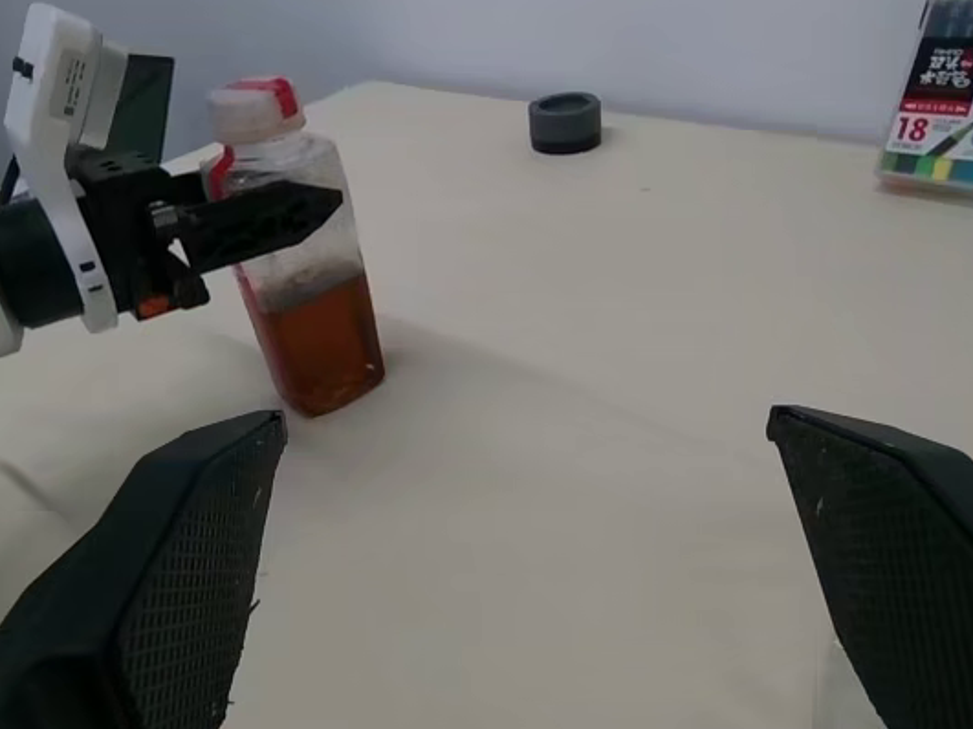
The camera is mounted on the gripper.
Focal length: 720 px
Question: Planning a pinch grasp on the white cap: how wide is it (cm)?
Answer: 3.6 cm

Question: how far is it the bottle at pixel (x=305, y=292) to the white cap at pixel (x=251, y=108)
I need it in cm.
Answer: 8.3 cm

